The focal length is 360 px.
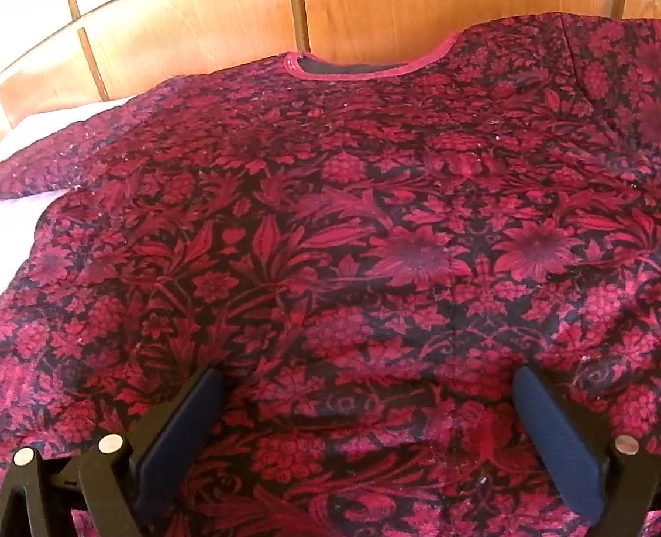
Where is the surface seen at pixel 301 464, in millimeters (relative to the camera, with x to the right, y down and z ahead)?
(-9, 53, 88)

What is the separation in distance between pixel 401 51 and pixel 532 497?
0.428 meters

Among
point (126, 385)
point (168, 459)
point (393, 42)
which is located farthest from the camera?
point (393, 42)

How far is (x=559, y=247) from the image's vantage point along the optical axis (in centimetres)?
11.1

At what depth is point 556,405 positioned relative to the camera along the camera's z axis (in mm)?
71

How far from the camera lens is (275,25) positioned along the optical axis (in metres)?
0.364

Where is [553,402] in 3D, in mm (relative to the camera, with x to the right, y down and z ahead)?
(54, 34, 72)

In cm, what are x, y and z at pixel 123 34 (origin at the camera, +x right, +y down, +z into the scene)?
(-31.8, -34.3, 38.8)

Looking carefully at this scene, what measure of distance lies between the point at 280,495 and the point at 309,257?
8.0 cm

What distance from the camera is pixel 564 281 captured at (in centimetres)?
10.4

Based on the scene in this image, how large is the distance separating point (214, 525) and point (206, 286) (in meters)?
0.085

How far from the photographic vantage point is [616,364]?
0.275ft

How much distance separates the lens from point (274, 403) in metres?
0.101

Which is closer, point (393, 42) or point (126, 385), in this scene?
point (126, 385)

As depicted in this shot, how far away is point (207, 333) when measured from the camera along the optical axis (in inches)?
4.75

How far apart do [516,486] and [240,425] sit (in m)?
0.080

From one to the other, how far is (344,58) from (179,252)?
0.345 meters

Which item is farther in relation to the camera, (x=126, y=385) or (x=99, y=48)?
(x=99, y=48)

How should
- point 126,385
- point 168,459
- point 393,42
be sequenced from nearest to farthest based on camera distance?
point 168,459, point 126,385, point 393,42

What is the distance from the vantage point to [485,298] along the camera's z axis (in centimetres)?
11.0

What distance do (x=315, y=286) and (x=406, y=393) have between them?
47mm

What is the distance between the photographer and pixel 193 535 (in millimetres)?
71

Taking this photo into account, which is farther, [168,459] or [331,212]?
[331,212]
